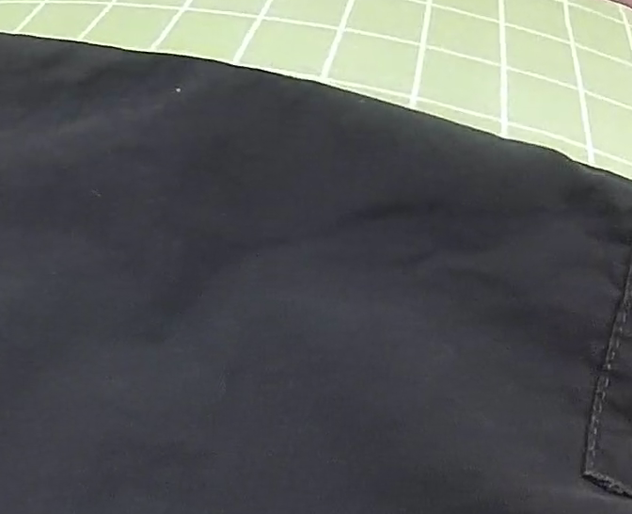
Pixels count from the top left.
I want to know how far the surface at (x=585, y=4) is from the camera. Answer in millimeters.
379 millimeters
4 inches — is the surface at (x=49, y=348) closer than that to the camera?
No
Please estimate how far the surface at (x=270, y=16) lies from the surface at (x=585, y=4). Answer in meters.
0.191 meters
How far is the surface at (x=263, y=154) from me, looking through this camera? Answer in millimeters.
197 millimeters
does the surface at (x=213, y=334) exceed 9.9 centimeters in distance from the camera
Yes
